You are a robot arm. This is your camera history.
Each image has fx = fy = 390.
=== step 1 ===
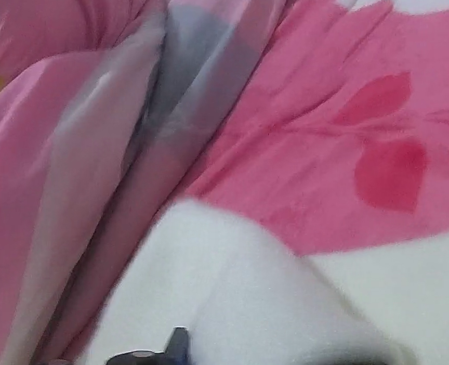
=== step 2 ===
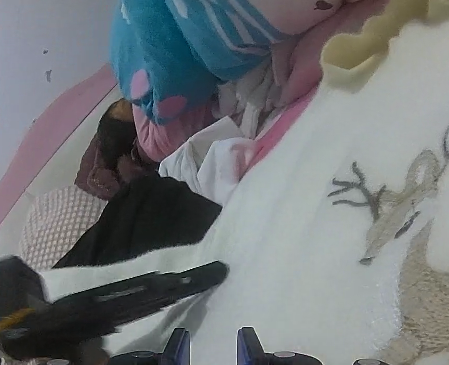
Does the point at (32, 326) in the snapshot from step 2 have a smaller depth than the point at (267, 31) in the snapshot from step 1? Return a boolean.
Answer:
true
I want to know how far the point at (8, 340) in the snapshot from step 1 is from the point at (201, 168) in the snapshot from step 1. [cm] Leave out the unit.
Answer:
18.3
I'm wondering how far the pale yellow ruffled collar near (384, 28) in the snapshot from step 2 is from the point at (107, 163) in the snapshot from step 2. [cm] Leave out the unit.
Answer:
97.7
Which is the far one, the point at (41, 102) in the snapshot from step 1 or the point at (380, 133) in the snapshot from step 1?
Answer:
point at (41, 102) in the snapshot from step 1
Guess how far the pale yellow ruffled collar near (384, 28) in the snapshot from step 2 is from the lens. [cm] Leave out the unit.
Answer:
25.1
